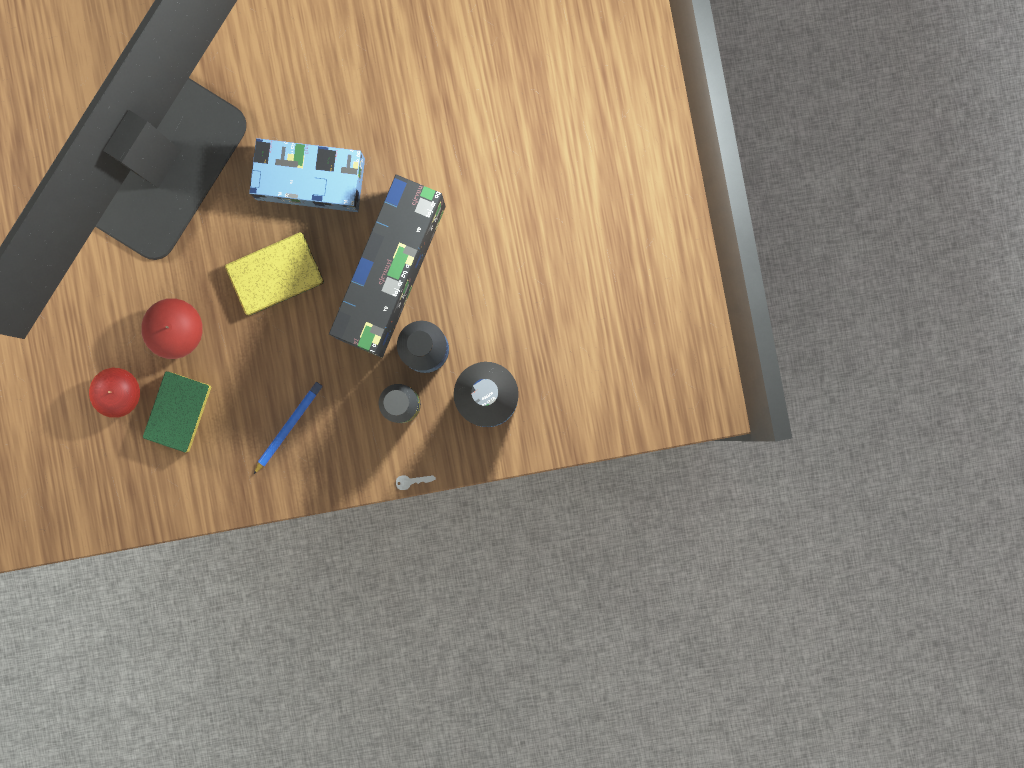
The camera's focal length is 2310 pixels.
How far is the monitor at 128,139 from me, looking through this camera (feet)?
8.6
Of point 692,509 and point 649,25, which lies nearer to the camera?
point 649,25
How far away does the sponge at 274,274 sit from the point where this was shot (feet)?
9.4
Give me the depth of the box at 388,266. Answer in feet.
9.0
What depth does the camera see point 656,457 at (feet)?
11.9
From the camera, how far is point 915,192 (feet)?
11.9
Estimate depth: point 359,155. Answer in feet.
9.2
How much distance separates the camera from point 67,255 (feet)?
9.1
